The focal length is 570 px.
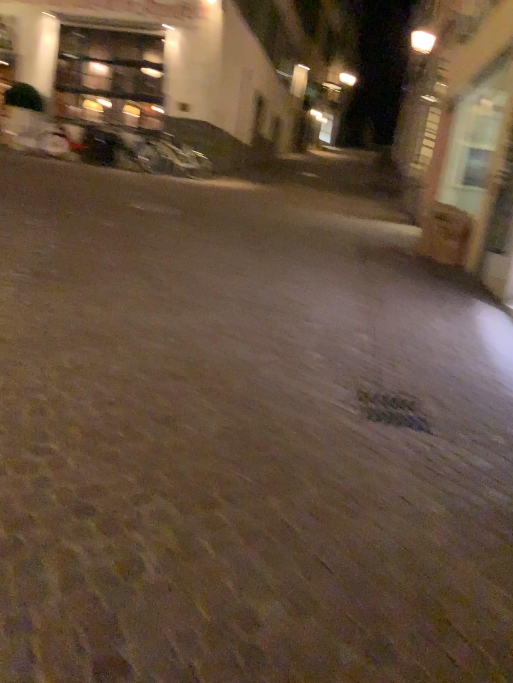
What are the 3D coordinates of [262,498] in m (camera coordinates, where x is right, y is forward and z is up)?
(0.02, 2.17, -0.63)

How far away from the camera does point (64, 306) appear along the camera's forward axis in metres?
3.91

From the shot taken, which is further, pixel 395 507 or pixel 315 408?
pixel 315 408

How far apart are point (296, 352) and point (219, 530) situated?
6.79 ft

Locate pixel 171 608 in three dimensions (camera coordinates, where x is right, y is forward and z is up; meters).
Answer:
(-0.24, 1.59, -0.77)

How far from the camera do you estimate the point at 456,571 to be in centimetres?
194

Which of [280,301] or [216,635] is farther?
[280,301]

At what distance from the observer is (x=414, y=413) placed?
3.26m

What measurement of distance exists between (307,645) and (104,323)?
2.66 meters

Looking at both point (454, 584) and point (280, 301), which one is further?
point (280, 301)

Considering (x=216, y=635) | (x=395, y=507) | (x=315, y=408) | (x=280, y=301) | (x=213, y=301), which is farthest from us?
(x=280, y=301)

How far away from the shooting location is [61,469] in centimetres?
216

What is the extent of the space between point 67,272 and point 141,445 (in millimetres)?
2687

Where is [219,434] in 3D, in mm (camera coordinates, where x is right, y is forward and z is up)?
(-168, 2623, -467)

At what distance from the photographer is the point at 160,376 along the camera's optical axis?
3.15 metres

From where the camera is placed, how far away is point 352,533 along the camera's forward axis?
6.70ft

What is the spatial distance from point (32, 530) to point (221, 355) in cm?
194

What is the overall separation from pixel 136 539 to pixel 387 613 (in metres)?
0.81

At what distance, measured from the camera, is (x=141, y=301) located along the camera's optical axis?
4320 mm

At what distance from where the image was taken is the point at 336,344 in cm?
419

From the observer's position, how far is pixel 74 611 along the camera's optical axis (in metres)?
1.53

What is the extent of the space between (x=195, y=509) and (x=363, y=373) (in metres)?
1.97

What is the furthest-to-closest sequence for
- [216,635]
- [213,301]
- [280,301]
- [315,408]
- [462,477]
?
[280,301], [213,301], [315,408], [462,477], [216,635]
